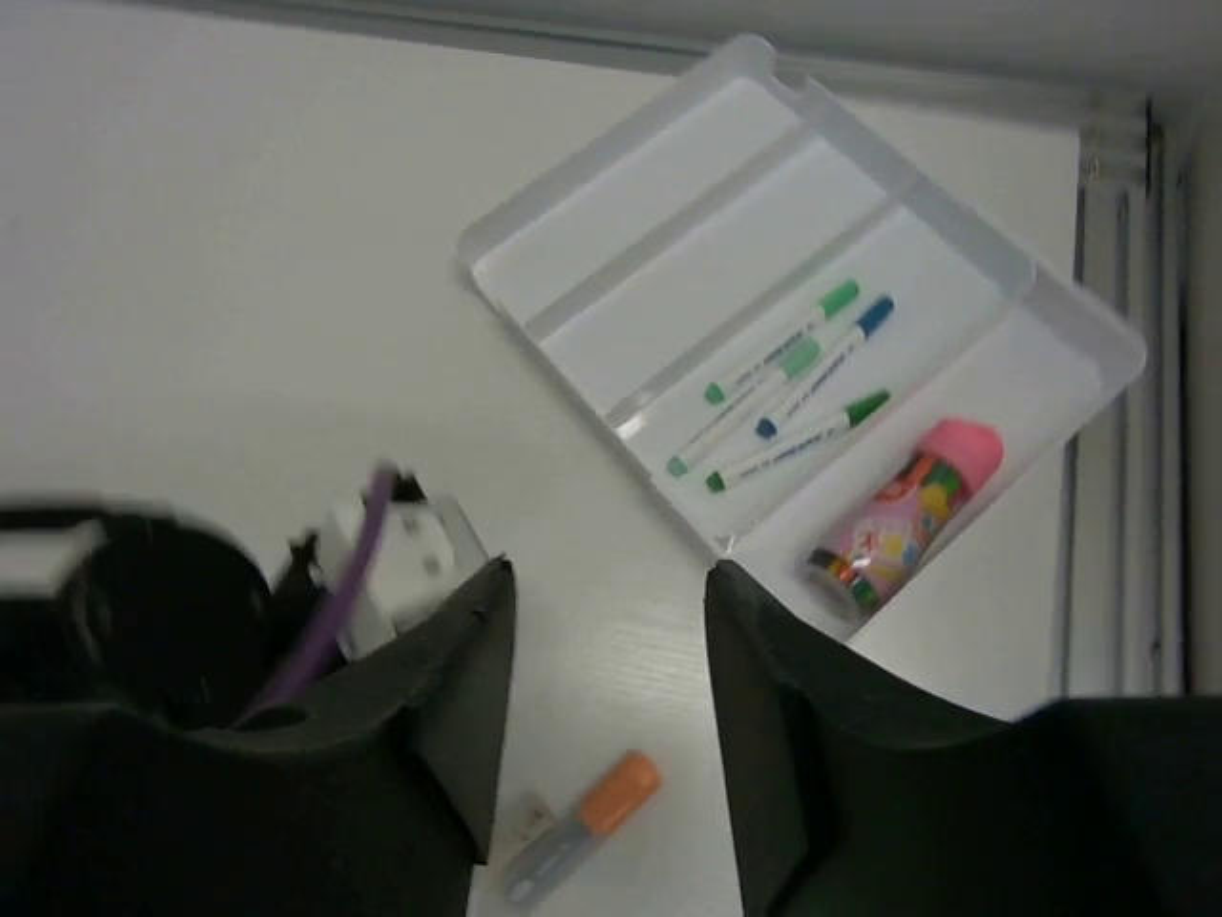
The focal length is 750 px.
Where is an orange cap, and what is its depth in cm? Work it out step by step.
Pixel: (634, 778)
Edge pixels: (587, 826), (652, 761)
Size in the image = sqrt((652 - 587)**2 + (826 - 761)**2) = 92 px
Physical size ~ 4.6 cm
Distance = focal length * physical size / size in the image = 750 * 4.6 / 92 = 37.5 cm
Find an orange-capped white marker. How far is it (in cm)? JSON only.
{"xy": [548, 860], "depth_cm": 38.5}
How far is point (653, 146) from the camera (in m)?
0.535
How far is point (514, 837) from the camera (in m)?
0.392
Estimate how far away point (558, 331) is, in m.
0.491
